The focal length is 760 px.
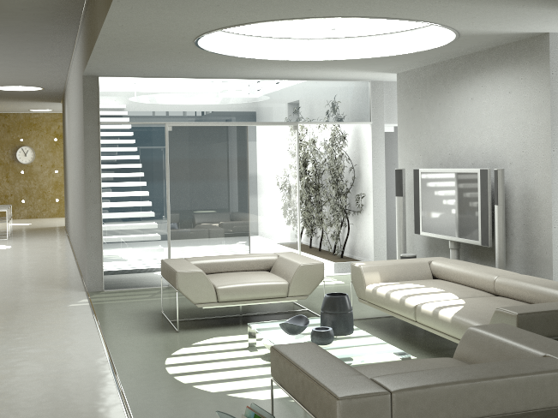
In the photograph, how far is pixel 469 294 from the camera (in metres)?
6.43

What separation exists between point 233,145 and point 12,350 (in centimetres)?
431

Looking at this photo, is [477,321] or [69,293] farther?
[69,293]

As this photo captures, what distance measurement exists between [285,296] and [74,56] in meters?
6.32

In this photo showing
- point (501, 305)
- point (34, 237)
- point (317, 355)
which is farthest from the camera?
point (34, 237)

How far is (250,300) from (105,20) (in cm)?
296

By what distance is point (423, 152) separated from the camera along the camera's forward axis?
9184 mm

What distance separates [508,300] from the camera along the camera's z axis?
6.10 meters

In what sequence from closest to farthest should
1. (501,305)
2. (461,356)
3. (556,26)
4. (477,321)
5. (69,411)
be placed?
(461,356), (69,411), (477,321), (501,305), (556,26)

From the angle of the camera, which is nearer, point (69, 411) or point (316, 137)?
point (69, 411)

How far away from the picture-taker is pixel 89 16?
25.4 ft

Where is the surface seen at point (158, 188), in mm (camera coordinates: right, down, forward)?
(-1550, -272, 9788)

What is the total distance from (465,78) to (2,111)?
59.9 ft

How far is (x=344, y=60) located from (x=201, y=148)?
2.43 m

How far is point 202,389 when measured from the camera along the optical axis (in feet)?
17.6

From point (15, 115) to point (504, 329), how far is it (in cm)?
2156

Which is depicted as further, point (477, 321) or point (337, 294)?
point (337, 294)

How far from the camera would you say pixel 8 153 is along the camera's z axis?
76.9ft

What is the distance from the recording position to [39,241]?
16.3 m

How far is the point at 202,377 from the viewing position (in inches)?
222

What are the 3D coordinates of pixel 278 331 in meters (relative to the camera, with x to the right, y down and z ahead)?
(-0.01, 0.99, 6.18)

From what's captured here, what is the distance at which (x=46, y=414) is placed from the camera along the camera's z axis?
193 inches

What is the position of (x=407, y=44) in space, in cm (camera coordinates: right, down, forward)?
(135, -173, 789)
